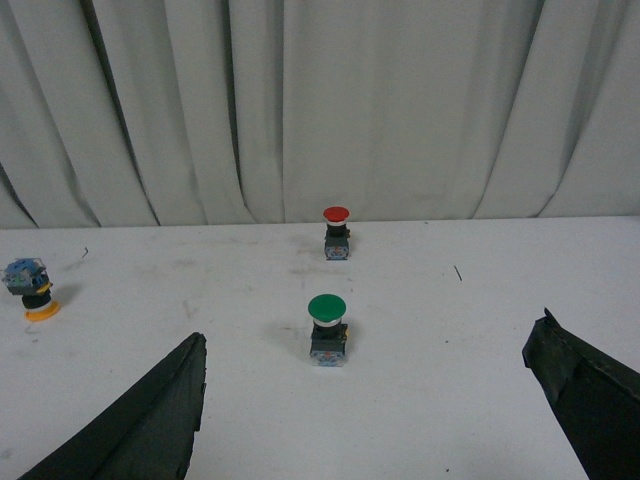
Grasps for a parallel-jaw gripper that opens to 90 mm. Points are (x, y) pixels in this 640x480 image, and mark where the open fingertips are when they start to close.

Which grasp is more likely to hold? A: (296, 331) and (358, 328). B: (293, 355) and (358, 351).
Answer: A

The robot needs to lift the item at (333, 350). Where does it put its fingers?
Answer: [[299, 329], [355, 328]]

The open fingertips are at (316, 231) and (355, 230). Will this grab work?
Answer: Yes

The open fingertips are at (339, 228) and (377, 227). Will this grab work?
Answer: No

